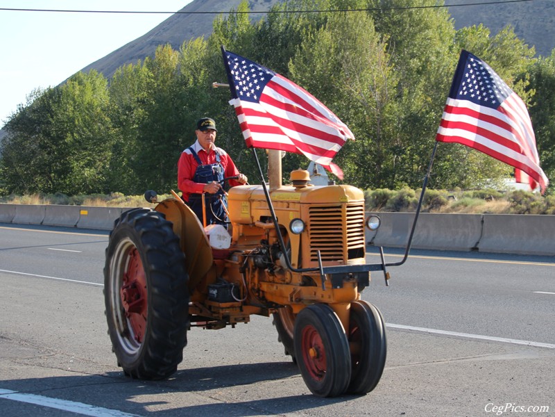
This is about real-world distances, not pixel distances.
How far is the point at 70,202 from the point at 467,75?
36.3m

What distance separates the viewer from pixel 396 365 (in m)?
6.89

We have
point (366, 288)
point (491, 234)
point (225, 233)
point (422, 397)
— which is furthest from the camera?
point (491, 234)

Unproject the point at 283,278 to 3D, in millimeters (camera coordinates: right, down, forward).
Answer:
(45, 536, 6086)

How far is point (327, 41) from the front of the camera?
47.4m

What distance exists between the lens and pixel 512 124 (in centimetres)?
636

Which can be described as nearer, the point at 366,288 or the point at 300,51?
the point at 366,288

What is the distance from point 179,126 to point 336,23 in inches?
675

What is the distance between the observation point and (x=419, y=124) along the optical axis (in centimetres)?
4384

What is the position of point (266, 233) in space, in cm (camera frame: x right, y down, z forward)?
(-9, 20, 635)

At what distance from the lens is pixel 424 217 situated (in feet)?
62.9

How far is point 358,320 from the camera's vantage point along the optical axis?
572cm

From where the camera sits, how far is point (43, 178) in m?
68.9

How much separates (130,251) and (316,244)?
201 cm

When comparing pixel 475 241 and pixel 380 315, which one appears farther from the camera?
pixel 475 241

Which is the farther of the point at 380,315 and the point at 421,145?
the point at 421,145

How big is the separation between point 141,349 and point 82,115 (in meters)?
72.1

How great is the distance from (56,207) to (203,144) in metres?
24.5

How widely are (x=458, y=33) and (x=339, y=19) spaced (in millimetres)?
24717

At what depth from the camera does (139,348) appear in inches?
256

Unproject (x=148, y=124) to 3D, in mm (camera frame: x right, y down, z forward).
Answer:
(-9827, -6384, 60469)

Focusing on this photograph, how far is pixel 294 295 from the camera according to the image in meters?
5.97

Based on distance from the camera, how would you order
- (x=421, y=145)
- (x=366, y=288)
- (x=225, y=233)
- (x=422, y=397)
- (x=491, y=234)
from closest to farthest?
1. (x=422, y=397)
2. (x=225, y=233)
3. (x=366, y=288)
4. (x=491, y=234)
5. (x=421, y=145)
